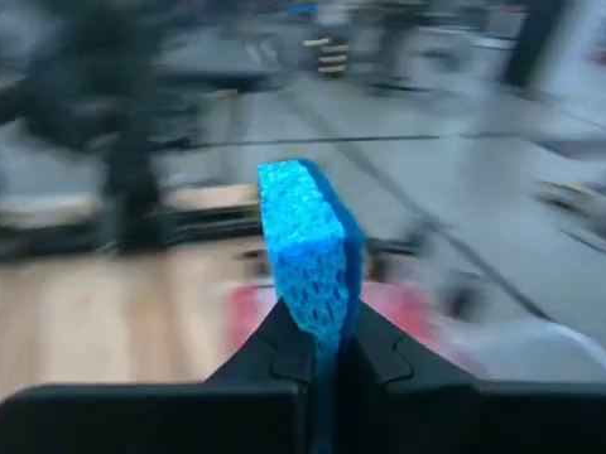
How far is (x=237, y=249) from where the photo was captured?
66.8 cm

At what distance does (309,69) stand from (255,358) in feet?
14.84

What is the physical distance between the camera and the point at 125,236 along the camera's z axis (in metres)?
0.61

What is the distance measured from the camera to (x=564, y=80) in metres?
4.26

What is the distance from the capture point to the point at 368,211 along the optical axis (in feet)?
8.32

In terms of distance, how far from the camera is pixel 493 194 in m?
2.96

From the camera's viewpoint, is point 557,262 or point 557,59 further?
point 557,59

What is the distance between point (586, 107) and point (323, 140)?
2.88 metres

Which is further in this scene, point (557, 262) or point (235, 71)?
point (557, 262)

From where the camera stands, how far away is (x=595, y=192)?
10.285 ft

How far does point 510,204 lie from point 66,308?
2.92 meters

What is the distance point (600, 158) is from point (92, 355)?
4.12 metres

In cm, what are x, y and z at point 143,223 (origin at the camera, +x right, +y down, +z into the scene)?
(-24.3, -0.5, 61.0)

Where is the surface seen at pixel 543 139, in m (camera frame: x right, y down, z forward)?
(2.201, -0.805, 3.881)

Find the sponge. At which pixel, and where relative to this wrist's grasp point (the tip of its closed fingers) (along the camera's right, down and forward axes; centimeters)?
(308, 240), offset (-0.3, -1.7, -3.8)

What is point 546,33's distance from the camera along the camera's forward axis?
13.669ft

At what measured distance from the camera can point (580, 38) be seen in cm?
405.5

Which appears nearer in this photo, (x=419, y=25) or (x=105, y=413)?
(x=105, y=413)
